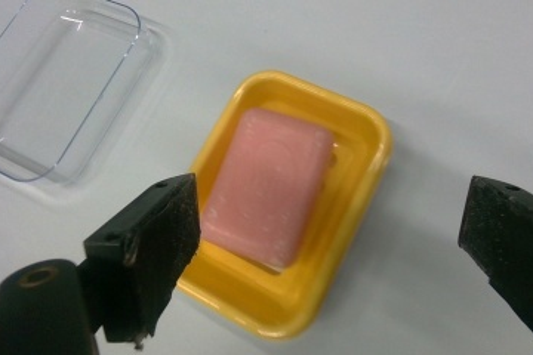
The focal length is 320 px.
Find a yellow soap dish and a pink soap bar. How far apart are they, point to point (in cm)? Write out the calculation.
Yellow soap dish: pixel (265, 299), depth ~ 17.0 cm
Pink soap bar: pixel (268, 182), depth ~ 16.3 cm
Gap in the image plane ~ 6.2 cm
Depth gap = 17.0 - 16.3 = 0.7 cm
Straight-line distance = sqrt(gap in the image plane**2 + depth gap**2) = sqrt(6.2**2 + 0.7**2) = 6.2 cm
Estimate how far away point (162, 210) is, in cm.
7.4
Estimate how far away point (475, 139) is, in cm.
20.0
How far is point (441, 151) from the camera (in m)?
0.200
